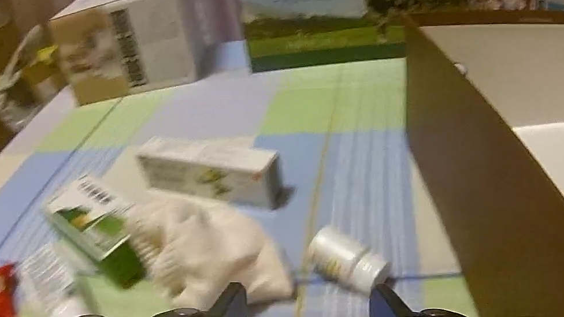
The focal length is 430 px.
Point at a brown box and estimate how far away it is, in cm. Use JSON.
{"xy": [509, 188], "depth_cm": 17.0}
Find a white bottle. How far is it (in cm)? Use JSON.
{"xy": [347, 258], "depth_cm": 25.4}
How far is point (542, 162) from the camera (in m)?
0.331
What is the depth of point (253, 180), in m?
0.315
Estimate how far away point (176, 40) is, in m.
0.497
